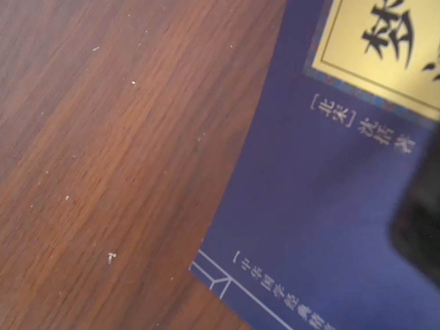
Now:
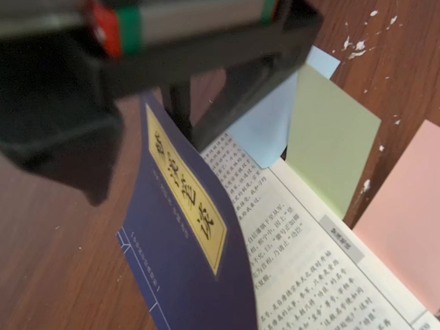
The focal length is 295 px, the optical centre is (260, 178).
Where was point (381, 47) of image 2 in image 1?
out of view
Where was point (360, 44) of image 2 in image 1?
out of view
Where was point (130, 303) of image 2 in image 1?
[220, 178]
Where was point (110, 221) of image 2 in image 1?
[190, 48]
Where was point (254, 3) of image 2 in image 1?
moved
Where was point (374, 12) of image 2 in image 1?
out of view
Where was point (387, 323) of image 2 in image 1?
out of view
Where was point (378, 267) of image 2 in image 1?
out of view
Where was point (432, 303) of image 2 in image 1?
out of view
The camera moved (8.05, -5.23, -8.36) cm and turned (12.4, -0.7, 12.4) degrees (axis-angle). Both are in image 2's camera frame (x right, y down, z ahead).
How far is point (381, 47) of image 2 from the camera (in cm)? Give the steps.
In image 1: out of view, so can't triangulate
Depth ≈ 18.4 cm
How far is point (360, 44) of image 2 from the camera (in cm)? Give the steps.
In image 1: out of view, so can't triangulate
Depth ≈ 19.1 cm
